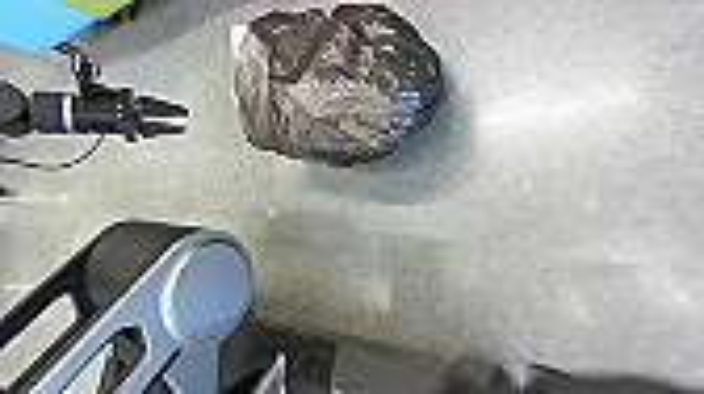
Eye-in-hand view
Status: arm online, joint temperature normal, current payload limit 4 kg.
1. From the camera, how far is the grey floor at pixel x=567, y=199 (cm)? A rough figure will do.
56
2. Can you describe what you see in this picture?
A black gripper on the left points toward a shiny, dark, crumpled bag on a grey speckled floor, with a grey and black mechanical part in the lower left and patches of blue and green in the top left corner.
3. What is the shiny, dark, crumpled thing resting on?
It is resting on a grey speckled floor.
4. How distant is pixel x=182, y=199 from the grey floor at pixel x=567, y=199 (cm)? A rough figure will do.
97
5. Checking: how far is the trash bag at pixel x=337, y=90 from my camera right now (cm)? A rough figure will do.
56
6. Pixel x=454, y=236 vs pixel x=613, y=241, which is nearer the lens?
pixel x=613, y=241
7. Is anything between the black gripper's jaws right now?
No, the jaws of the black gripper are empty and not touching anything.
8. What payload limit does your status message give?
The payload limit is 4 kg.
